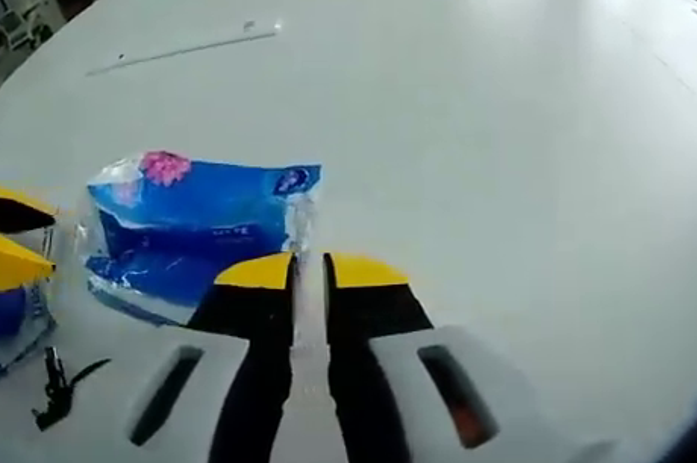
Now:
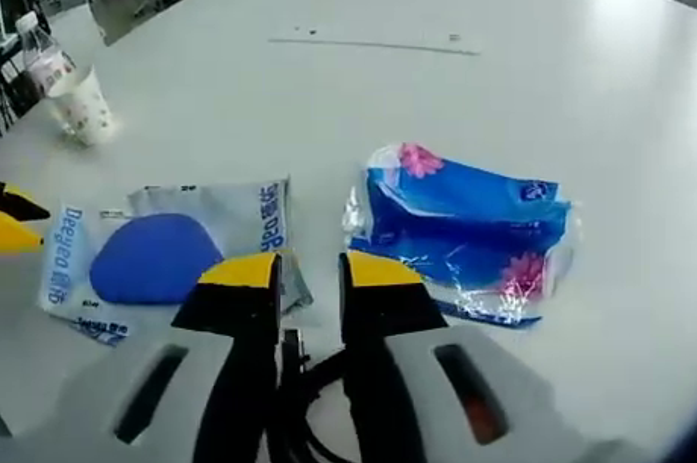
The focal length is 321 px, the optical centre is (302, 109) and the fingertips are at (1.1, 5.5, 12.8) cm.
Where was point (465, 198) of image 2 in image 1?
[205, 202]
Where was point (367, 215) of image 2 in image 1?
[100, 234]
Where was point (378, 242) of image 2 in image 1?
[120, 260]
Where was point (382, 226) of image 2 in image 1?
[120, 243]
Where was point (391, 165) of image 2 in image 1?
[129, 178]
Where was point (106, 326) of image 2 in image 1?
out of view
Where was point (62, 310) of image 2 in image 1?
out of view
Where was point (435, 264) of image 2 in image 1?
[150, 277]
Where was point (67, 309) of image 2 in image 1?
out of view
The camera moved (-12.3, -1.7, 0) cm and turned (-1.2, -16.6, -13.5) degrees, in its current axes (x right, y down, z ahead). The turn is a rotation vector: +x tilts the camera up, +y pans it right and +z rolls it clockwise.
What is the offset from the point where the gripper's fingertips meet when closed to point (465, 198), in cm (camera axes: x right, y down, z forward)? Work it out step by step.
In image 1: (205, 202)
Lens distortion: too large to triangulate
Depth ≈ 18.6 cm
Right of the camera ≈ 10.7 cm
Down from the camera ≈ 5.9 cm
From the fingertips = (right, down, depth) - fingertips = (10.7, 5.9, 18.6) - (1.1, 5.5, 12.8) = (9.6, 0.4, 5.8) cm
Between the fingers? no
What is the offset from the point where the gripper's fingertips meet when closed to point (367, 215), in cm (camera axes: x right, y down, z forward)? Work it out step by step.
In image 1: (100, 234)
Lens distortion: too large to triangulate
Depth ≈ 18.2 cm
Right of the camera ≈ 3.9 cm
Down from the camera ≈ 6.4 cm
From the fingertips = (right, down, depth) - fingertips = (3.9, 6.4, 18.2) - (1.1, 5.5, 12.8) = (2.8, 0.9, 5.4) cm
Between the fingers? no
